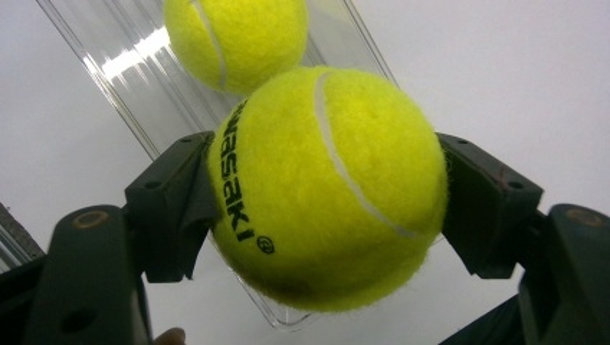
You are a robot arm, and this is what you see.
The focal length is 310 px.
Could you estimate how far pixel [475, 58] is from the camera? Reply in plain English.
Approximately 20.2 centimetres.
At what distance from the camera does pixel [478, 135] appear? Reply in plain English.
Roughly 21.0 centimetres from the viewpoint.
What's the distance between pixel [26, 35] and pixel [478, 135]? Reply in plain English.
Just about 28.1 centimetres.
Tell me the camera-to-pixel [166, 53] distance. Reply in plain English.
I'd estimate 18.4 centimetres.
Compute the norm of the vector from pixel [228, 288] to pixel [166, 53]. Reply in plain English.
roughly 15.3 centimetres
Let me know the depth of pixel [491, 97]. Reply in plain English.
It's roughly 20.7 centimetres from the lens.
